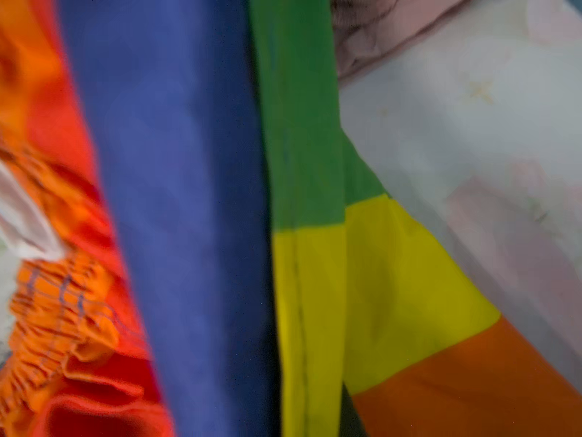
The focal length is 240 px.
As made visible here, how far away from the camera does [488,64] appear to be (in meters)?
0.196

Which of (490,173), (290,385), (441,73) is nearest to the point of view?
(290,385)

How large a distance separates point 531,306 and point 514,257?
0.096 feet

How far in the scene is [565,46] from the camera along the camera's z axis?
0.654 ft

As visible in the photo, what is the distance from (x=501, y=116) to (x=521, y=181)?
5.0cm

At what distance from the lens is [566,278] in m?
0.151

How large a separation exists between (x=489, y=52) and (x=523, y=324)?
0.197 metres

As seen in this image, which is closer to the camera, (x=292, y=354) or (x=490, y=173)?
(x=292, y=354)

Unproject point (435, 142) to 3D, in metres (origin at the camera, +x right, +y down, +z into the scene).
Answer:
(0.107, -0.052, 0.179)

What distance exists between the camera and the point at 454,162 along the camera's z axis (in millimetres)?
174

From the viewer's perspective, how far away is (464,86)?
191 mm

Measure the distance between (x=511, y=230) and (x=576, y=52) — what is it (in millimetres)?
165

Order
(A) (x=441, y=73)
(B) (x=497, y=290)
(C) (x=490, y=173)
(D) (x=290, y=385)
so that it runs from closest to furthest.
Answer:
(D) (x=290, y=385), (B) (x=497, y=290), (C) (x=490, y=173), (A) (x=441, y=73)

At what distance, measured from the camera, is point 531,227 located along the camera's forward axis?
16.0cm

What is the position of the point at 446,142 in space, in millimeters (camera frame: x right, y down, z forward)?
(115, -52, 179)

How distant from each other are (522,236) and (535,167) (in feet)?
0.170

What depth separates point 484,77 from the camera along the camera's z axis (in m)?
0.193

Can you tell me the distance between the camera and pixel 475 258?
0.511 feet

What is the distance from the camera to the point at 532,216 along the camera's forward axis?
0.162 m

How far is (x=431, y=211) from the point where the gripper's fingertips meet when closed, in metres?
0.132

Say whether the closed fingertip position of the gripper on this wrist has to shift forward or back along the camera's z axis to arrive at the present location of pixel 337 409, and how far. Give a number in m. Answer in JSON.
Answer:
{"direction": "back", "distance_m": 0.031}

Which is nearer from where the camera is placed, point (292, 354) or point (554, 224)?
point (292, 354)

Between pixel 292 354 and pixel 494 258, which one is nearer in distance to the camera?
pixel 292 354

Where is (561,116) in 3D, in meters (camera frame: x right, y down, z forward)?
(0.207, -0.073, 0.182)

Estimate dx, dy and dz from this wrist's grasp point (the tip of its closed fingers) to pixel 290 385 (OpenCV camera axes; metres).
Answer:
(-0.002, -0.016, -0.035)

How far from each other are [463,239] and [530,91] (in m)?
0.132
